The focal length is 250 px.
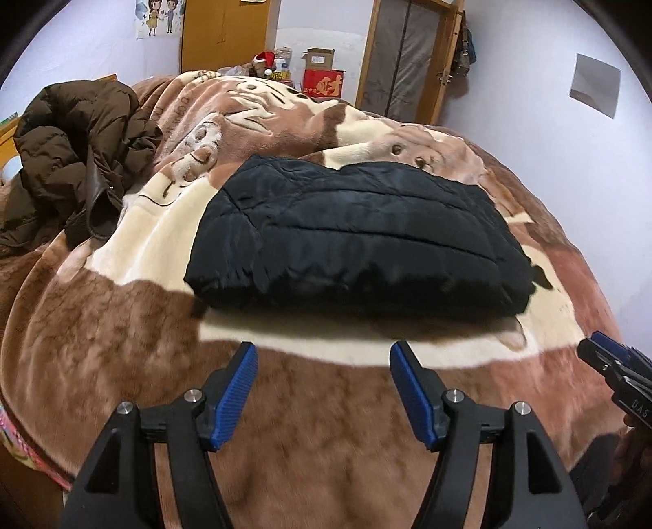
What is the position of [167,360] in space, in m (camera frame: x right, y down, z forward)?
(-0.174, 0.091, 0.233)

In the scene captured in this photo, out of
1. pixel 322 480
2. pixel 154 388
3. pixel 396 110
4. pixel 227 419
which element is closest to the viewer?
pixel 227 419

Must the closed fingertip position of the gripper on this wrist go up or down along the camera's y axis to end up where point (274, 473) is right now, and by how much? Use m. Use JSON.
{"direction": "down", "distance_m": 0.138}

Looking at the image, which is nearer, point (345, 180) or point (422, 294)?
point (422, 294)

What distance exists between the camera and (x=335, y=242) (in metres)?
0.258

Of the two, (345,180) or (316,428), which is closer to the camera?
(316,428)

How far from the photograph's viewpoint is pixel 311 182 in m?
0.328

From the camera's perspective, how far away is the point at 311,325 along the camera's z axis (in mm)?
301

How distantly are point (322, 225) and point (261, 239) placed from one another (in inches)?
2.64

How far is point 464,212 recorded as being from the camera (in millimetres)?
310

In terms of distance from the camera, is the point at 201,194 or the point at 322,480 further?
the point at 201,194

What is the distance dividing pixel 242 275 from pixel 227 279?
0.019 meters

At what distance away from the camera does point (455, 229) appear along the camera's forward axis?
0.280 meters

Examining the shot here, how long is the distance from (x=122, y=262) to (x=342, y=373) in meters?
0.373

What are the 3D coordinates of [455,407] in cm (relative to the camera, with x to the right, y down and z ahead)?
(4.4, 4.2, 6.7)

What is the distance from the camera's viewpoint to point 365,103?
94.86 inches

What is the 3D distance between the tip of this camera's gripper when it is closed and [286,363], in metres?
0.148

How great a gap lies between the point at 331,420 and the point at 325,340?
0.097 meters

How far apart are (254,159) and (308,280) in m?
0.251

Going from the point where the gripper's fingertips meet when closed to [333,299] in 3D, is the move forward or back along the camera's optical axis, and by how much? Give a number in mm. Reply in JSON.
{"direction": "forward", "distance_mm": 131}

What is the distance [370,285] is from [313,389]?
0.124 meters

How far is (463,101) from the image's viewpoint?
1.717 m

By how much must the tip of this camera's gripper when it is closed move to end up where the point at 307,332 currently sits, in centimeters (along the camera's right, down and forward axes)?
(-1.8, 2.8, 16.4)

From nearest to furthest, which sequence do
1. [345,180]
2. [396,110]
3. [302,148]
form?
[345,180] → [302,148] → [396,110]

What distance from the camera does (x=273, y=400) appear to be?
229 millimetres

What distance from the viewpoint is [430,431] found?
0.062 meters

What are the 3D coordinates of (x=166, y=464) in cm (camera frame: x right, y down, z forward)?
(-14.2, 16.9, 14.7)
